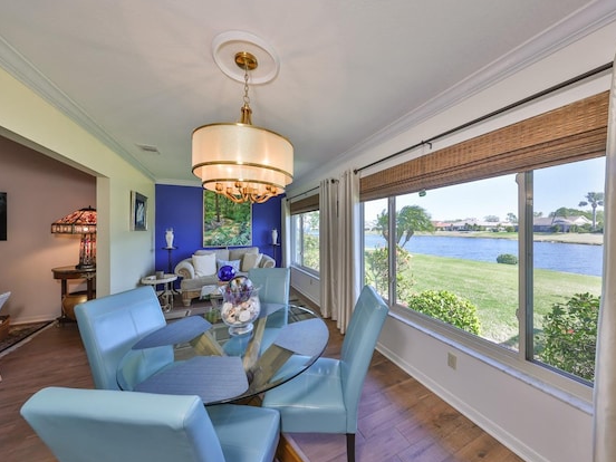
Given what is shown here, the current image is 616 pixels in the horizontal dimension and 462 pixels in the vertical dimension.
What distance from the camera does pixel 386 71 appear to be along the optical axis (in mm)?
1428

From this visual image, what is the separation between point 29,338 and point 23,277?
0.90 meters

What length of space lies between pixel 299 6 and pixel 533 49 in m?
1.28

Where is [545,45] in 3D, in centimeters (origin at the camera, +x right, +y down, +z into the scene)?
(126, -99, 114)

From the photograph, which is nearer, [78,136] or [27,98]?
[27,98]

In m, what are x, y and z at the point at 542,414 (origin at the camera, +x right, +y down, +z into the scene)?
(1.32, 1.03, 1.23)

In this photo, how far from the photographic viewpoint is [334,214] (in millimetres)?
3263

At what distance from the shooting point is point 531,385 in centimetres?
128

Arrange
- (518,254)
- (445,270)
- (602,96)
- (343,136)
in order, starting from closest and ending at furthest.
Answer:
(602,96), (518,254), (445,270), (343,136)

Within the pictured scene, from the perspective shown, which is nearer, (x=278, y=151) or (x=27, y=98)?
(x=278, y=151)

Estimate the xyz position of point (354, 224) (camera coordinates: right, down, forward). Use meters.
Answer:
(0.57, -0.08, 2.76)

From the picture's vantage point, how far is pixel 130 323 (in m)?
1.56

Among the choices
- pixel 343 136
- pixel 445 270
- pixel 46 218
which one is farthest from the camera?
pixel 46 218

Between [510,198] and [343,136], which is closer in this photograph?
[510,198]

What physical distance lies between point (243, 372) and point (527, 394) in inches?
64.5

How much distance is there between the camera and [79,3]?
1067 millimetres

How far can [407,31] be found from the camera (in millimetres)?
1130

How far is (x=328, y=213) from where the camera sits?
131 inches

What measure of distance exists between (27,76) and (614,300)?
11.1ft

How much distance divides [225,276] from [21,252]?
3551mm

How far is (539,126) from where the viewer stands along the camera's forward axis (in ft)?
3.92

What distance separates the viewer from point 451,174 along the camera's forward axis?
1.66 m

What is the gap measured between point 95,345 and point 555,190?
2.74m
